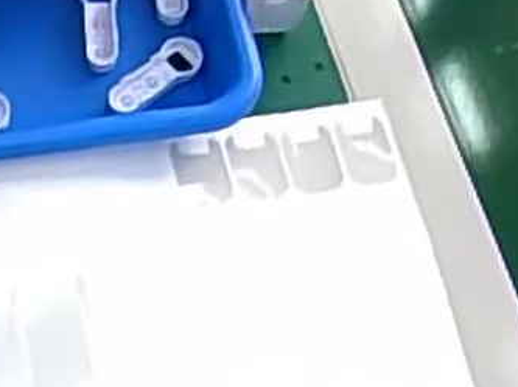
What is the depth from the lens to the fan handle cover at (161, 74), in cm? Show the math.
Edges: (115, 112), (198, 43)
True span across the view ≈ 5.1 cm
Apparent span = √((198 − 115)² + (112 − 43)²) = 108 px
Focal length ≈ 1230 px
Distance from the camera = focal length × true span / apparent span = 1230 × 5.1 / 108 = 58.1 cm
